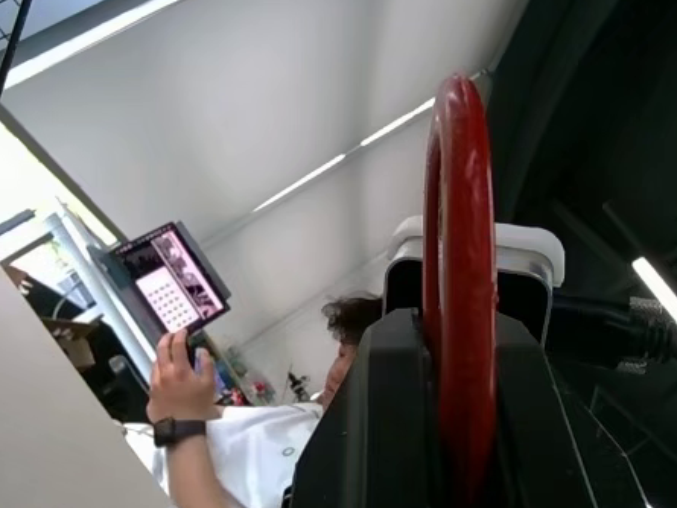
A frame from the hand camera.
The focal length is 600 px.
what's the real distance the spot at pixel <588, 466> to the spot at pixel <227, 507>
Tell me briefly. About 908 millimetres, straight-line.
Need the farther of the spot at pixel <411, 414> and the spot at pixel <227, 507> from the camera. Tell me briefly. Looks like the spot at pixel <227, 507>.
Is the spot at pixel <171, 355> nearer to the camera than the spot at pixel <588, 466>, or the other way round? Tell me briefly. The spot at pixel <588, 466> is in front.
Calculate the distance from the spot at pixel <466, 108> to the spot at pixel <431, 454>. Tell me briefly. ~40 millimetres
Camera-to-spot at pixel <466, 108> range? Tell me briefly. Estimated at 72 millimetres.
